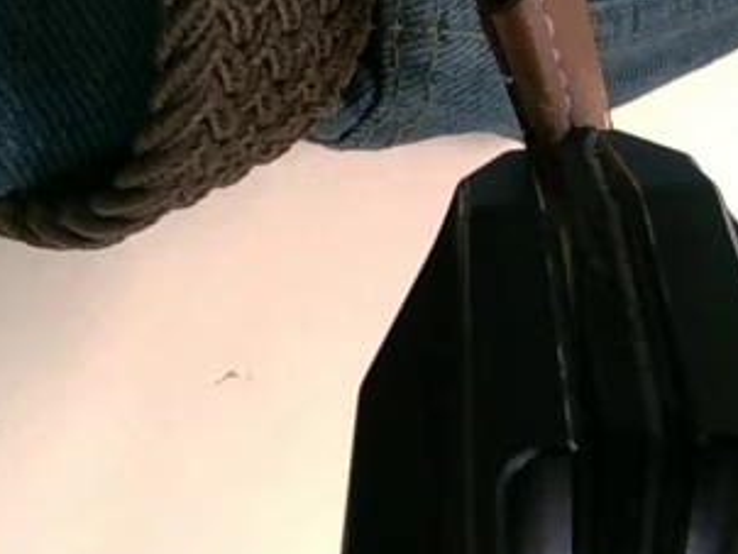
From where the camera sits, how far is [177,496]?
0.155 metres

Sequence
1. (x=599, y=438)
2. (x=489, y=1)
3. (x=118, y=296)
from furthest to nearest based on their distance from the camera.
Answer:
1. (x=118, y=296)
2. (x=489, y=1)
3. (x=599, y=438)

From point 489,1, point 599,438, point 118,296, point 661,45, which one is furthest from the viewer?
point 661,45

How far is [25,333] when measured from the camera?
133 mm

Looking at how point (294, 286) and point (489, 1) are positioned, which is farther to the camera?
point (294, 286)

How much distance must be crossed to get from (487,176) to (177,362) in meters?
0.078

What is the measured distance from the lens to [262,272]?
159 mm

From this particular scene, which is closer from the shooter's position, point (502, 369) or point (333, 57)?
point (502, 369)

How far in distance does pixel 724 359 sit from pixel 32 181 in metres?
0.080

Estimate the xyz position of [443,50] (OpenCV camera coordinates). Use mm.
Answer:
(10, -31, 127)

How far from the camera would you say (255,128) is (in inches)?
4.26

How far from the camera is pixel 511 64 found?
0.093m

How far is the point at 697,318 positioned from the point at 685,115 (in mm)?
200

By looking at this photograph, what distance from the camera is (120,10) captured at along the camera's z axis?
0.105 metres

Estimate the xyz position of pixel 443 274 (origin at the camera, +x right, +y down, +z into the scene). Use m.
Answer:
(0.006, 0.000, 0.073)

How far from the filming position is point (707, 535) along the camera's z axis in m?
0.061

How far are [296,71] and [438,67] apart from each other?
0.094ft

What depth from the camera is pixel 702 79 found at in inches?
9.91

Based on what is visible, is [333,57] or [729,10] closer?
[333,57]

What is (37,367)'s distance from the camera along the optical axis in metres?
0.136

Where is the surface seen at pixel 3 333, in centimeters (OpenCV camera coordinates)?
(-4.6, 0.7, 13.1)
